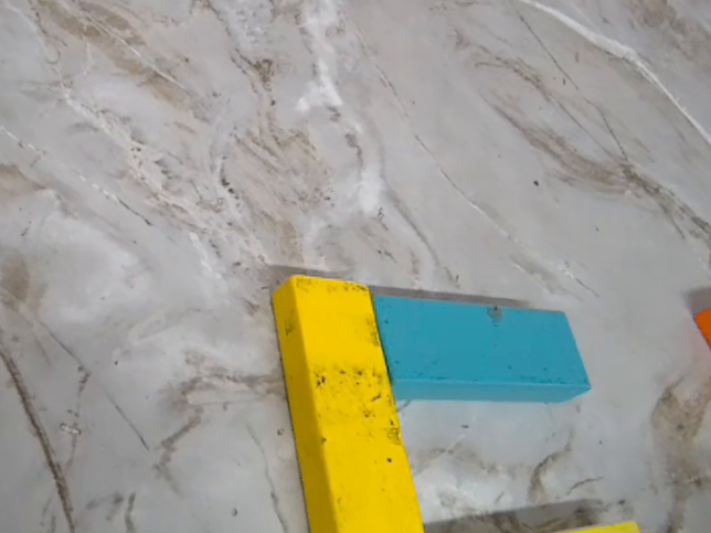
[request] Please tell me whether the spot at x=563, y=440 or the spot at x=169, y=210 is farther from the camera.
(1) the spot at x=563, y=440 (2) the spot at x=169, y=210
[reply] 1
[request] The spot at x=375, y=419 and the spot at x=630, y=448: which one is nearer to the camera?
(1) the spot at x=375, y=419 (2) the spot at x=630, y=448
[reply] 1
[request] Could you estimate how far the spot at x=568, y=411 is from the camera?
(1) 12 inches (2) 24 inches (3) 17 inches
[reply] 1
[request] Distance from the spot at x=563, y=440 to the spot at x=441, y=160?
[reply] 5 inches.
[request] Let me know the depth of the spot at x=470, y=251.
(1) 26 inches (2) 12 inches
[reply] 2
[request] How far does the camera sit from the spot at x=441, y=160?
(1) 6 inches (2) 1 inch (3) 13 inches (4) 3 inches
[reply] 3
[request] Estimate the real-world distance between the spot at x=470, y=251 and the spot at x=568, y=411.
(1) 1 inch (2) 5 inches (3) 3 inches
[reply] 3
